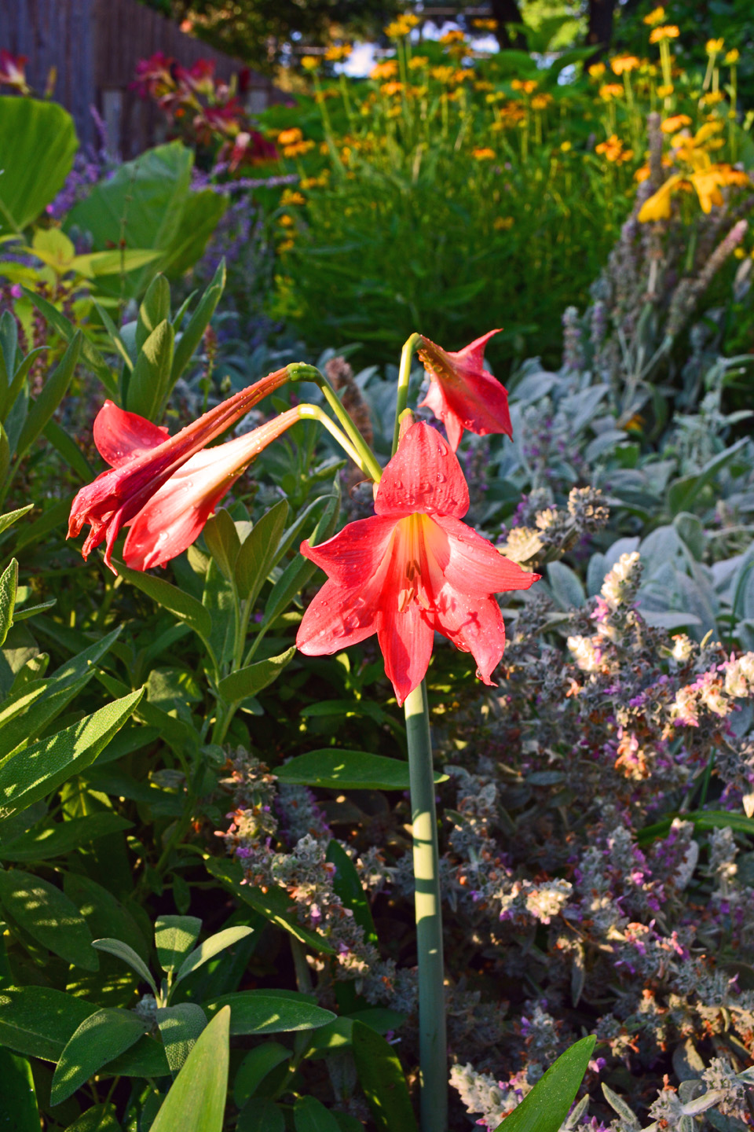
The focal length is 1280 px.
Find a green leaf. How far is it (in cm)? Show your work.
Location: (347, 769)
Edge pixels: (280, 768), (447, 777)
Size in pixels = √((447 - 280)² + (777 - 768)²) = 167 px
True size ≈ 9.1 cm
Distance = focal length × true size / size in pixels = 1280 × 9.1 / 167 = 69.7 cm
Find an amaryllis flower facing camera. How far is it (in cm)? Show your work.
Location: (411, 571)
Edge pixels: (398, 701), (439, 434)
Size in pixels = √((439 - 398)² + (701 - 434)²) = 270 px
True size ≈ 12.3 cm
Distance = focal length × true size / size in pixels = 1280 × 12.3 / 270 = 58.3 cm
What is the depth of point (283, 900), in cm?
68.9
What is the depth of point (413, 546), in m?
0.603
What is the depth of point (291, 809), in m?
0.765
